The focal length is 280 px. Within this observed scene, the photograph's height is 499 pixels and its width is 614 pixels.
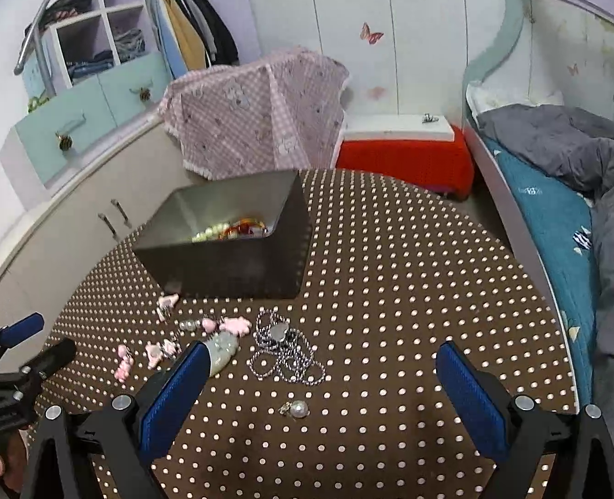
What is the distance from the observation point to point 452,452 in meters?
0.12

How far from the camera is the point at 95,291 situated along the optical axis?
295mm

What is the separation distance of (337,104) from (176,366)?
1394mm

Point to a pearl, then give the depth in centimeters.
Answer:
(299, 408), 15.3 centimeters

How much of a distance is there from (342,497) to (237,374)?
0.11 meters

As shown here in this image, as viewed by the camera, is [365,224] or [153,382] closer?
[153,382]

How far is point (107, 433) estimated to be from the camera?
4.7cm

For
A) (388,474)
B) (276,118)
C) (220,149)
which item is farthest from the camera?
(220,149)

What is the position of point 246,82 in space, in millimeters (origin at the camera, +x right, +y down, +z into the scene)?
(-213, -570, 831)

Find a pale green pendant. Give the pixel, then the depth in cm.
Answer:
(224,349), 19.6 cm

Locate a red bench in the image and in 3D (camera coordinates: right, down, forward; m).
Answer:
(406,149), at (0.461, -0.480, 1.227)

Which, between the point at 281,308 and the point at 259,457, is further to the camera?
the point at 281,308

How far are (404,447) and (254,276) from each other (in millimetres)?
159

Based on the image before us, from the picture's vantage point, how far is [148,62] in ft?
2.81

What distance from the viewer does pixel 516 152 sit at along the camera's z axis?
2.722 ft

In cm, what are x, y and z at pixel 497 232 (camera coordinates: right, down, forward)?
(90.3, -9.5, 113.3)

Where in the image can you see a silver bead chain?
(284, 351)

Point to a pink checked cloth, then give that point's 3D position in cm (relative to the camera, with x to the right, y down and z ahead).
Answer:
(258,113), at (-17.1, -47.2, 89.1)

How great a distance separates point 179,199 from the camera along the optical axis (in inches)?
11.04

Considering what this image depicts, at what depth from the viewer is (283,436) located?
0.15 metres

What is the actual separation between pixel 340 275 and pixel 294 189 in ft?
0.27

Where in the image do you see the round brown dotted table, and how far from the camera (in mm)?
[392,287], 214 mm

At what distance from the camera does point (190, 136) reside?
1.01m
